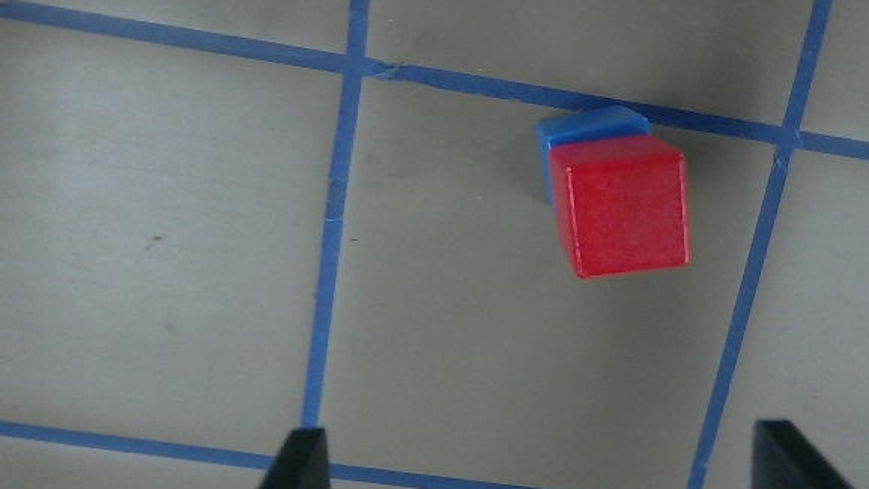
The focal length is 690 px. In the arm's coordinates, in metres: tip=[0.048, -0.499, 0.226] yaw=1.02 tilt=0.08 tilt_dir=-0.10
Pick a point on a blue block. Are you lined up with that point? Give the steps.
Blue block: pixel (612, 121)
Where the gripper would land: (492, 225)
Gap right in the picture: about 0.057 m
Gap up in the picture: about 0.060 m
Picture right, in the arm's axes = (cos(yaw), sin(yaw)) = (cos(1.02), sin(1.02)) = (0.523, 0.852)
Picture up, in the arm's axes = (-sin(yaw), cos(yaw)) = (-0.852, 0.523)
Move = gap right * picture right + gap up * picture up = 0.057 * (0.523, 0.852) + 0.060 * (-0.852, 0.523) = (-0.021, 0.080) m
Target = tip + move = (0.048, -0.499) + (-0.021, 0.080) = (0.027, -0.419) m
Length of the move = sqrt((-0.021)^2 + 0.080^2) = 0.083 m
Lined up (within 0.02 m)? 0.083 >= 0.02, so no
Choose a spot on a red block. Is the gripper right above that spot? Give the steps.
Red block: pixel (620, 187)
Where the gripper would land: (492, 225)
Gap right in the picture: about 0.049 m
Gap up in the picture: about 0.037 m
Picture right, in the arm's axes = (cos(yaw), sin(yaw)) = (cos(1.02), sin(1.02)) = (0.523, 0.852)
Picture up, in the arm's axes = (-sin(yaw), cos(yaw)) = (-0.852, 0.523)
Move = gap right * picture right + gap up * picture up = 0.049 * (0.523, 0.852) + 0.037 * (-0.852, 0.523) = (-0.006, 0.061) m
Target = tip + move = (0.048, -0.499) + (-0.006, 0.061) = (0.042, -0.438) m
Length of the move = sqrt((-0.006)^2 + 0.061^2) = 0.061 m
Lined up (within 0.02 m)? 0.061 >= 0.02, so no
